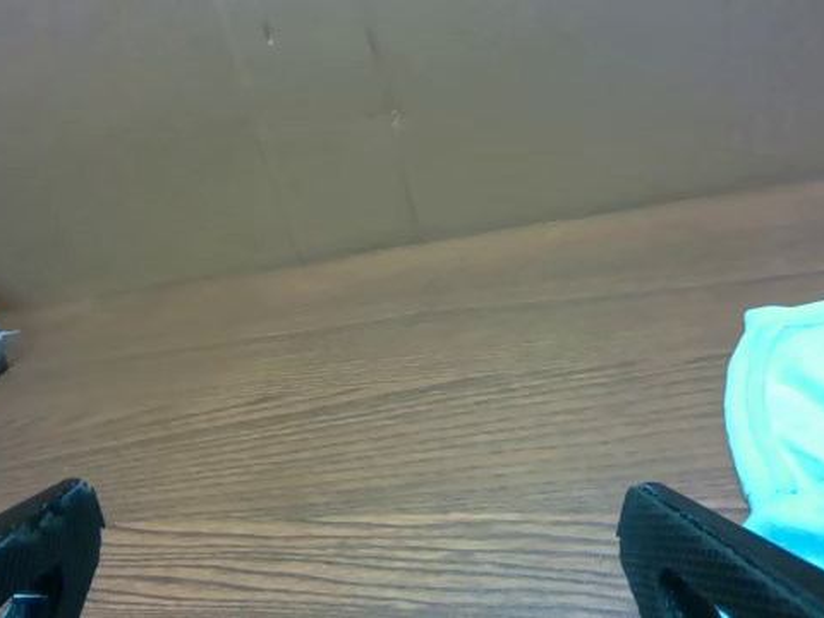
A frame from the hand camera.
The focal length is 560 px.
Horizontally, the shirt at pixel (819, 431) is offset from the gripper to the right.
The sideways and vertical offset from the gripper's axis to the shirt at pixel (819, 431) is 0.240 meters right and 0.108 meters down.
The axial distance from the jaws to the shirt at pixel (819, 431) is 0.166 meters.
